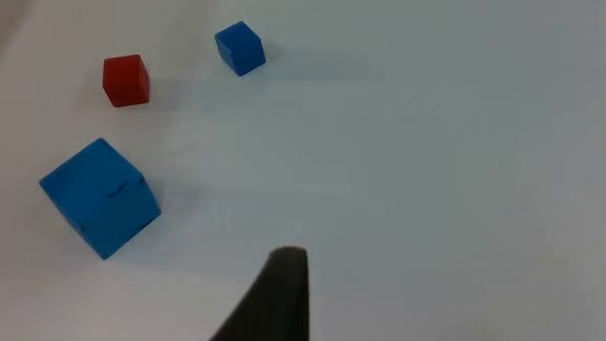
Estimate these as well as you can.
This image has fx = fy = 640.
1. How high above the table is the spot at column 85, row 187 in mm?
It's 49 millimetres up.
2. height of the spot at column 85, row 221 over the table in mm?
Its height is 46 millimetres.
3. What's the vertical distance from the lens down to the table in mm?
It's 384 millimetres up.
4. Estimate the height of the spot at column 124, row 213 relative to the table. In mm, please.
It's 28 millimetres up.
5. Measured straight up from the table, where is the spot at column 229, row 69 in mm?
It's 0 millimetres up.
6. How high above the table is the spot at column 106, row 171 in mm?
Its height is 49 millimetres.
